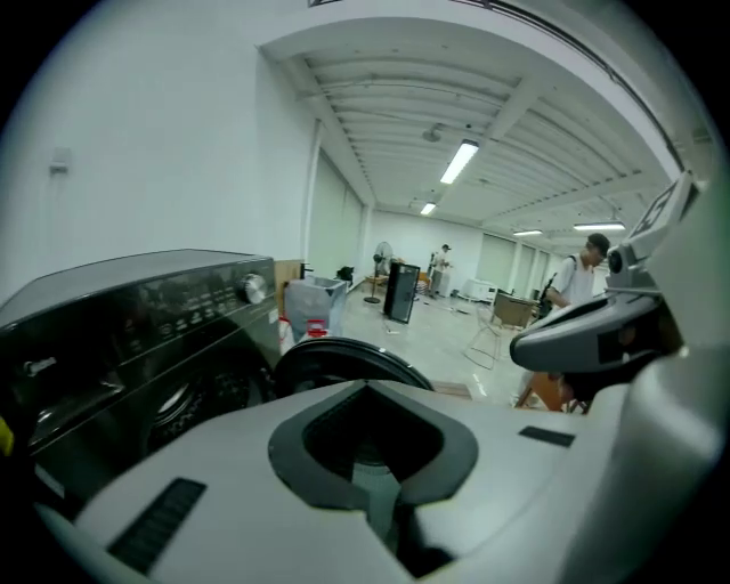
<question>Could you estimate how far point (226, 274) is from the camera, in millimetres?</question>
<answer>Approximately 280 millimetres.</answer>
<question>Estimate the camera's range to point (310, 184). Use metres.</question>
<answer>Close to 1.783 metres.</answer>
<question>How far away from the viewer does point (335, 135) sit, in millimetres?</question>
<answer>Approximately 1863 millimetres.</answer>
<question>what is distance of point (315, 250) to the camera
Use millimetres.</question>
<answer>I'd estimate 2685 millimetres.</answer>
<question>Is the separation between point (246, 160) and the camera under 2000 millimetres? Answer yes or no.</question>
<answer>Yes.</answer>
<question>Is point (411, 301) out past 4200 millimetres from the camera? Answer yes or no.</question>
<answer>No.</answer>
